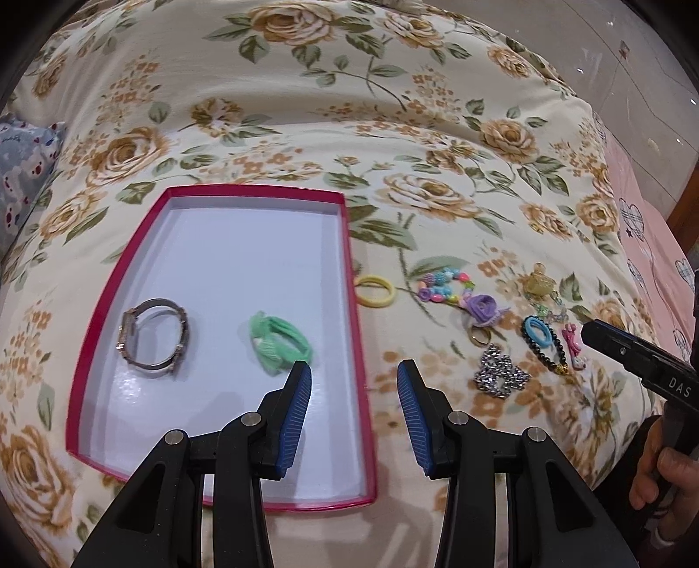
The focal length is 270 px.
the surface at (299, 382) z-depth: 9.9 cm.
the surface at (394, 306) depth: 23.5 cm.
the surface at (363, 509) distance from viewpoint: 12.8 cm.
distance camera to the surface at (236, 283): 21.7 cm.
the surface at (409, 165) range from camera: 41.2 cm.
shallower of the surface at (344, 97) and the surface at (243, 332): The surface at (243, 332).
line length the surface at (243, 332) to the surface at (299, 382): 11.4 cm.
